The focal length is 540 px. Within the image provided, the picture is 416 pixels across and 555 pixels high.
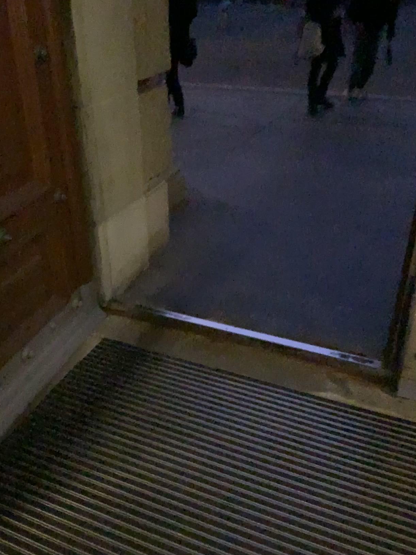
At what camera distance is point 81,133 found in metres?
2.25

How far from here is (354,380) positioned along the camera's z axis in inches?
89.0

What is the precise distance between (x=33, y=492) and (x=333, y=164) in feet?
13.0

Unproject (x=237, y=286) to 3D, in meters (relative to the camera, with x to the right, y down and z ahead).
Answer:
(0.16, 0.05, 2.94)

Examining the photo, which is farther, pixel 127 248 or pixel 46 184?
pixel 127 248

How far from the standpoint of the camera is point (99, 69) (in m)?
2.27

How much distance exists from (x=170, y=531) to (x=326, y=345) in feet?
3.62

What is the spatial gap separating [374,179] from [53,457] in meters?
3.56

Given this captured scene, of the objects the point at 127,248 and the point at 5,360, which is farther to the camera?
the point at 127,248

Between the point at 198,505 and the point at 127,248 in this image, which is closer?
the point at 198,505

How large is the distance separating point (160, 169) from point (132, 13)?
2.74 ft

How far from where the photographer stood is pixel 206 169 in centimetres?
482

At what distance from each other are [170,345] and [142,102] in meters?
1.22

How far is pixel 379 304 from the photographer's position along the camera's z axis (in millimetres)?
2780

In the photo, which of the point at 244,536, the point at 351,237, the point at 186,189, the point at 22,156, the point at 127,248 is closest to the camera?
the point at 244,536

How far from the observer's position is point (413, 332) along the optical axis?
208cm

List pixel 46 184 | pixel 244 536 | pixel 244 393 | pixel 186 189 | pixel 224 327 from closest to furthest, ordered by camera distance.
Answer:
pixel 244 536
pixel 46 184
pixel 244 393
pixel 224 327
pixel 186 189

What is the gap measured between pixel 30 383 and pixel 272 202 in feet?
8.27

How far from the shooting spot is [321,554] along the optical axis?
5.23ft

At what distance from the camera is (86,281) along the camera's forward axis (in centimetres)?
253

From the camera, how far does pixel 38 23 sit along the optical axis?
1.88 m

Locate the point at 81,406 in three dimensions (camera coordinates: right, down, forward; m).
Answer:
(-0.50, 0.51, 2.14)

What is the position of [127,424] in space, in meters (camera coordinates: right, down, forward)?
(-0.31, 0.56, 2.06)
